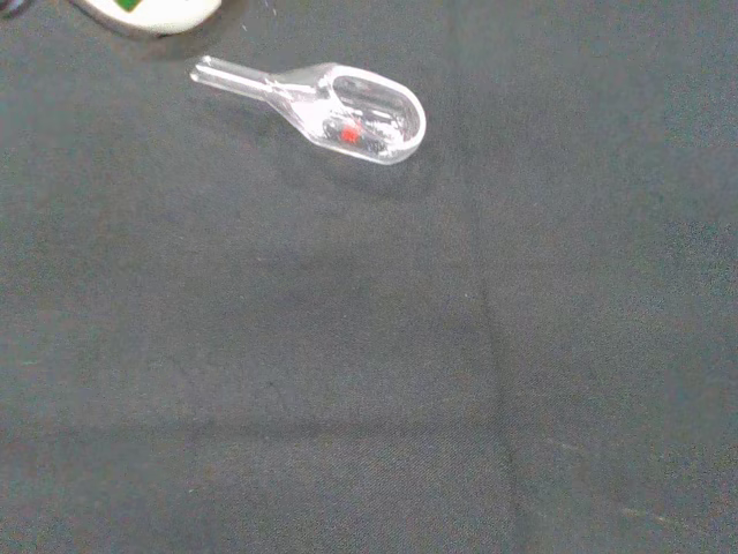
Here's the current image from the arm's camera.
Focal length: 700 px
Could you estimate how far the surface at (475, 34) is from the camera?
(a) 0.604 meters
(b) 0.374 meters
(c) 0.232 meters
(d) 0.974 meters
(b)
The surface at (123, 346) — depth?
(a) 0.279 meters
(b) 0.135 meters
(a)
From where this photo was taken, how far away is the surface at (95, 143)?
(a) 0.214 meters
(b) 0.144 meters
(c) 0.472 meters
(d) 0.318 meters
(d)
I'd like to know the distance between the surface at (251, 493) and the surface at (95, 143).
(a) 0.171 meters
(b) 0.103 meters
(a)
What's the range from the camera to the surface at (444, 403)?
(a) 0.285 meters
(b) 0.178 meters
(a)
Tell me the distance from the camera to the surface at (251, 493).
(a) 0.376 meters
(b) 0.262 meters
(b)
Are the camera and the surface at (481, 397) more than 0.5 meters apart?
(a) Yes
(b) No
(b)
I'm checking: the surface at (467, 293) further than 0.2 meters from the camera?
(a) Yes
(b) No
(a)
